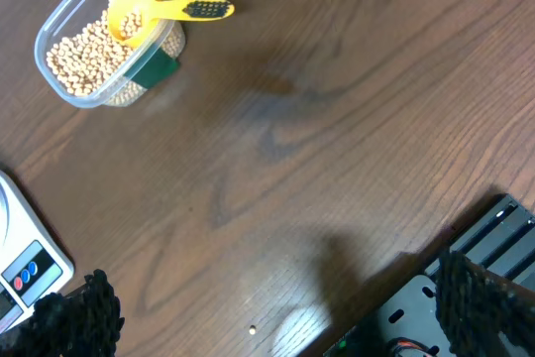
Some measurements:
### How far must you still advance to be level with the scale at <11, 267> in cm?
23.2 cm

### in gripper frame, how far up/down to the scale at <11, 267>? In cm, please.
18.9 cm down

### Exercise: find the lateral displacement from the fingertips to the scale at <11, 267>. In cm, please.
30.9 cm to the left

